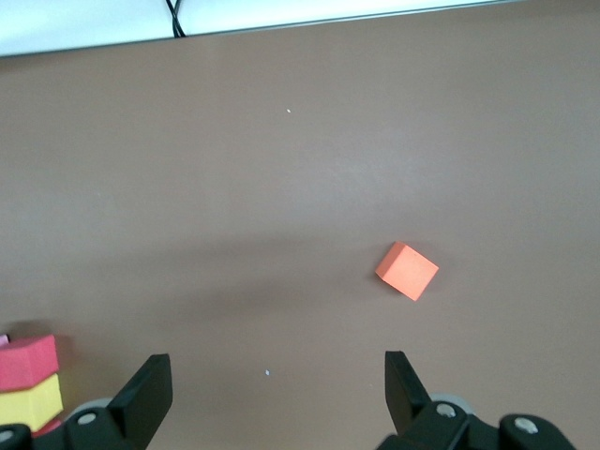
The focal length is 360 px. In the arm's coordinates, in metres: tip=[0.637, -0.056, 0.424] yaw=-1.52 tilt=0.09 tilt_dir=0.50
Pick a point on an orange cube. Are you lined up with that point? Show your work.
Orange cube: at (405, 269)
Going straight down, the gripper lands at: (303, 253)
Gap right in the image: about 0.150 m
Gap up in the image: about -0.020 m
Image right, in the arm's axes = (cos(yaw), sin(yaw)) = (cos(-1.52), sin(-1.52)) = (0.051, -0.999)
Image up, in the arm's axes = (-sin(yaw), cos(yaw)) = (0.999, 0.051)
Move = gap right * image right + gap up * image up = 0.150 * (0.051, -0.999) + (-0.020) * (0.999, 0.051) = (-0.012, -0.151) m
New position = tip + move = (0.637, -0.056) + (-0.012, -0.151) = (0.625, -0.207) m
Distance to move = sqrt((-0.012)^2 + (-0.151)^2) = 0.151 m
Lined up (within 0.02 m)? 0.151 >= 0.02, so no
